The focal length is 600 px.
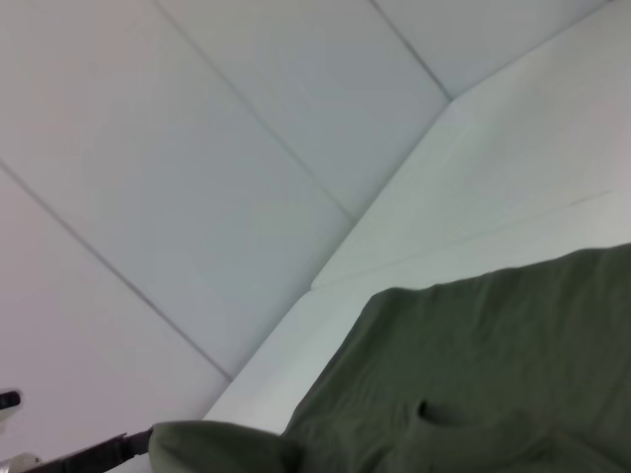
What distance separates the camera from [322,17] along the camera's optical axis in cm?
123.8

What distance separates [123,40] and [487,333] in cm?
82.3

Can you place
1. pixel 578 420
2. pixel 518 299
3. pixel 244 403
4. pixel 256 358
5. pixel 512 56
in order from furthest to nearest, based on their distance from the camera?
pixel 512 56 > pixel 256 358 > pixel 244 403 > pixel 518 299 > pixel 578 420

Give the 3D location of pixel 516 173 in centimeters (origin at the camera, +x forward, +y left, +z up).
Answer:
(75.0, -24.9, 7.8)

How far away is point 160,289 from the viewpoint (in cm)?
100.4

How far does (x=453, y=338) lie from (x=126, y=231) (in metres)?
0.628

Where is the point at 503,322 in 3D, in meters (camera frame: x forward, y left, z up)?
(0.516, -0.161, -0.074)

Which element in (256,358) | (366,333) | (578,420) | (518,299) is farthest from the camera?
(256,358)

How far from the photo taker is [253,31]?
3.818ft

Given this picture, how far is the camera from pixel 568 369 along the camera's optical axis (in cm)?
40.8

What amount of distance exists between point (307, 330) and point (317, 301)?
8.4 centimetres

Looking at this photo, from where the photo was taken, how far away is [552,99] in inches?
33.91

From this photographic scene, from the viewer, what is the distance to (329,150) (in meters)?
1.201

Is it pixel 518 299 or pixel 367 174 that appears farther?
pixel 367 174

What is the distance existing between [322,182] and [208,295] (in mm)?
322

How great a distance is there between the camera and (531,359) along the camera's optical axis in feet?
1.467

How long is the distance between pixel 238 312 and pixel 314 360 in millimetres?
299

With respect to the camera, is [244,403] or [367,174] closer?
[244,403]

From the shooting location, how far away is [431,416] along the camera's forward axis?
1.578 ft

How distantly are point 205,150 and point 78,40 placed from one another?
0.878 ft

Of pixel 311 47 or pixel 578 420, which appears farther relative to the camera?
pixel 311 47

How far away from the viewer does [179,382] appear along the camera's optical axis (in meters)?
0.989

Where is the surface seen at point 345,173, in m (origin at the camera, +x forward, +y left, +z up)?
(1.210, -0.060, 0.127)
